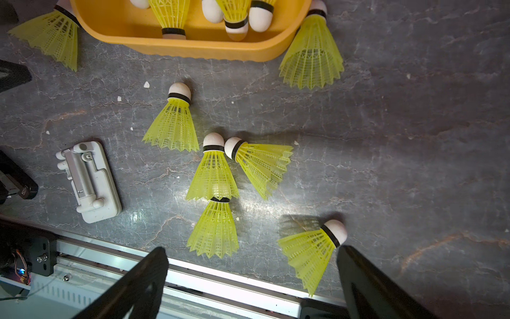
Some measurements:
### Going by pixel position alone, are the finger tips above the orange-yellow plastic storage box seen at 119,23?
no

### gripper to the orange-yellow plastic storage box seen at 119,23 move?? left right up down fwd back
0.172 m left, then 0.127 m up, then 0.212 m forward

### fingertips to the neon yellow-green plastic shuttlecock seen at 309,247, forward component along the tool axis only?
0.075 m

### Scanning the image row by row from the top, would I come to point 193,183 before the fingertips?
yes

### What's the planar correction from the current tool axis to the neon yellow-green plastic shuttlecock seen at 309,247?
0.063 m right, then 0.087 m down

